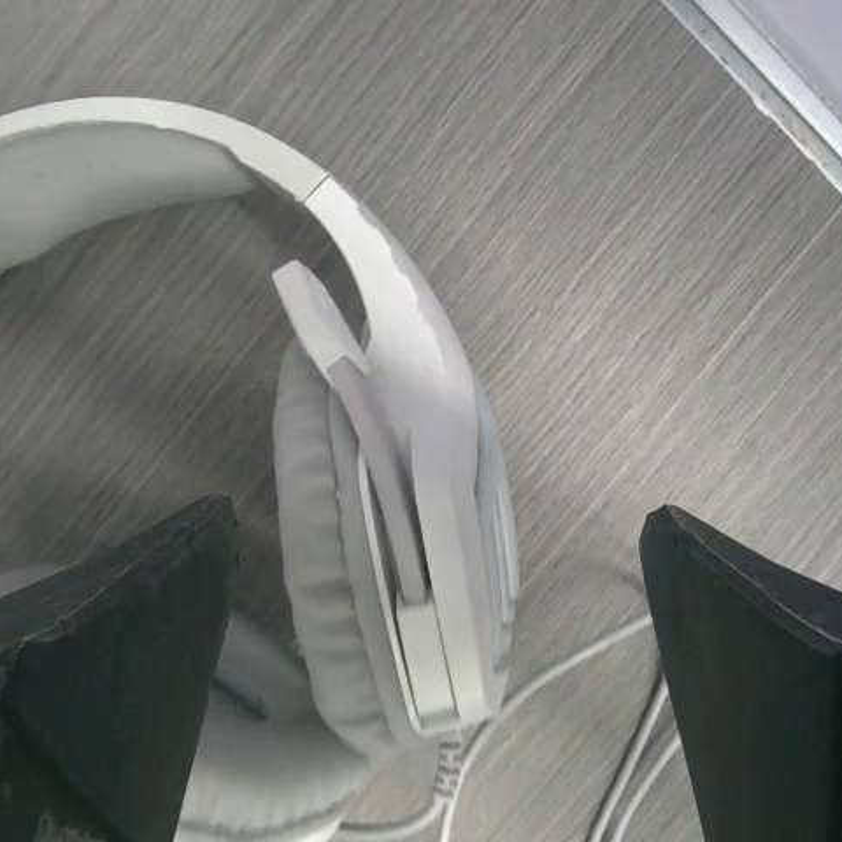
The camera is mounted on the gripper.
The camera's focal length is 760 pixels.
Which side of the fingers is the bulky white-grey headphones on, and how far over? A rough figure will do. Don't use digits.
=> One centimetre to the left.
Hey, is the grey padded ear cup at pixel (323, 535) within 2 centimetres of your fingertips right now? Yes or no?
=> No.
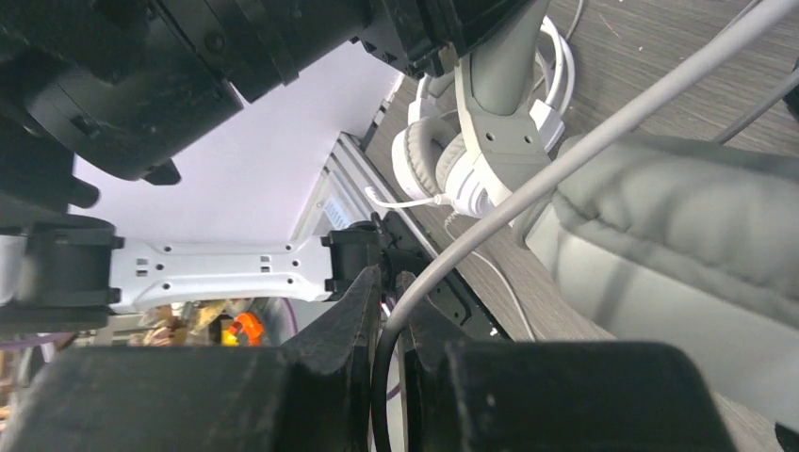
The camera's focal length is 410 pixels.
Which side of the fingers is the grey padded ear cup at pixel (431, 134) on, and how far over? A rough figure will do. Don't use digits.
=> Four centimetres to the right.
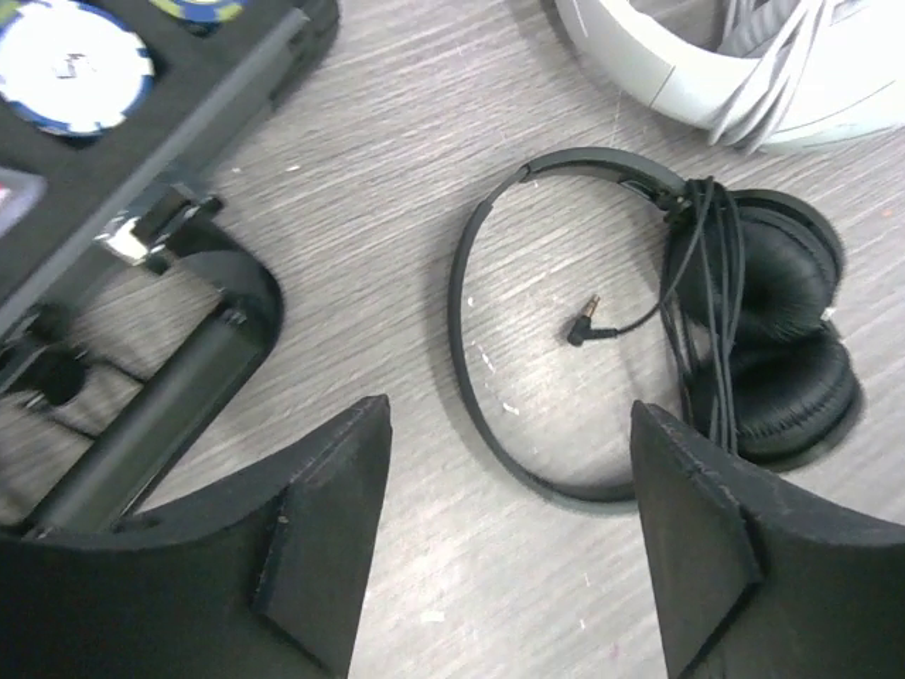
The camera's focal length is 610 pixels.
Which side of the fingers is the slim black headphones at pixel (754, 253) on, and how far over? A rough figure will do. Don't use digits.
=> Ten centimetres to the right.
